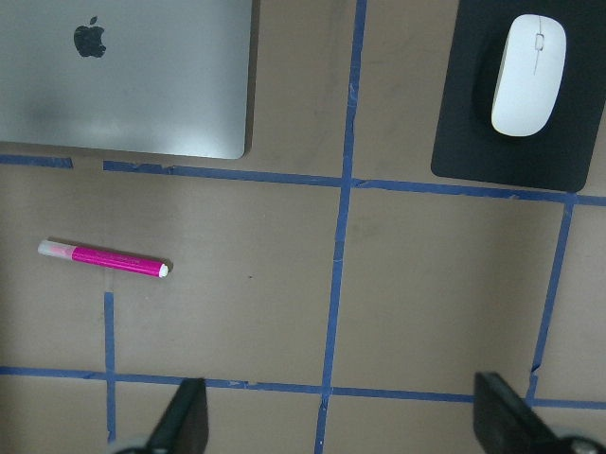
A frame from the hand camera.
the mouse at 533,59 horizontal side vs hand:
Right
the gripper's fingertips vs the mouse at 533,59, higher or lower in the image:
Lower
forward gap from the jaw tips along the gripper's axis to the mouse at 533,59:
27.3 cm
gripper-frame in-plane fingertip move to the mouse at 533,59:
Right by 20.1 cm, up by 18.6 cm
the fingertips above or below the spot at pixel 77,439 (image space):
Above
